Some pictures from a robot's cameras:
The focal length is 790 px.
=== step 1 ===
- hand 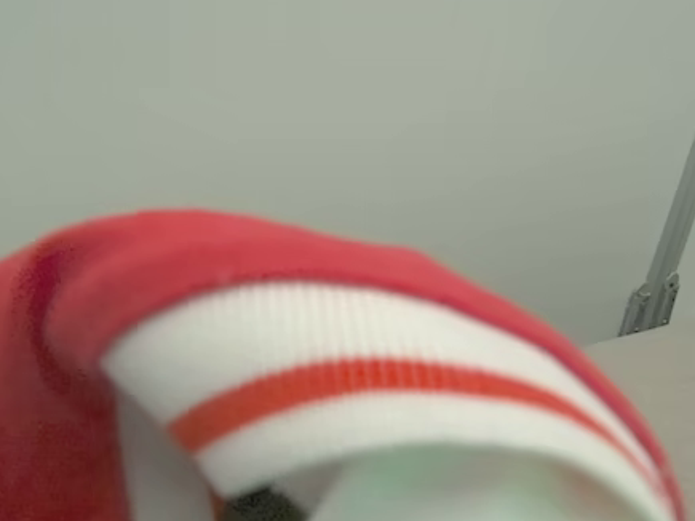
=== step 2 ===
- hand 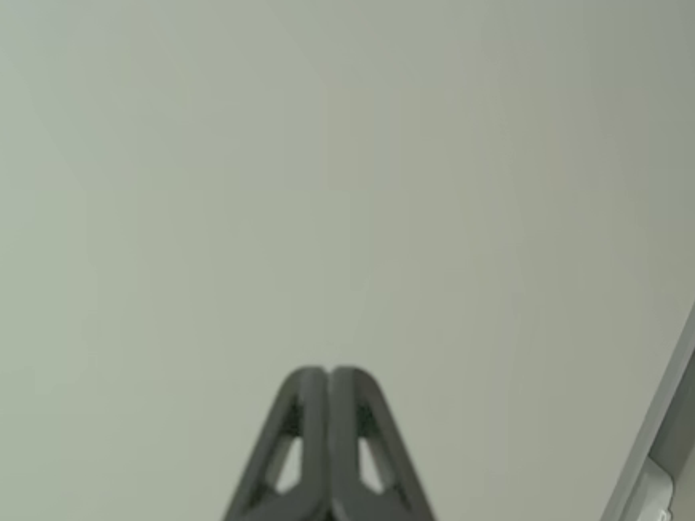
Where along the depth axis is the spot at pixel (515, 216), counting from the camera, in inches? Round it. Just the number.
29

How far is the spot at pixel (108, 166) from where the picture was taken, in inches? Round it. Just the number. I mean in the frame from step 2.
28

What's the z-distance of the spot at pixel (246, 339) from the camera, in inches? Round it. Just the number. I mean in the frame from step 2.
31

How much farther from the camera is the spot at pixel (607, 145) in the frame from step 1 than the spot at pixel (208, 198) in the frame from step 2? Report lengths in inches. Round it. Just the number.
10

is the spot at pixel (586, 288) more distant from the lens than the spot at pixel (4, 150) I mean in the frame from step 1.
yes

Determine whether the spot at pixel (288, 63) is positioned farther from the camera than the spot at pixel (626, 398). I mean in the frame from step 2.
no

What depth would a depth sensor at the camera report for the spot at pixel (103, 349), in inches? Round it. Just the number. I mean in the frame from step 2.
30

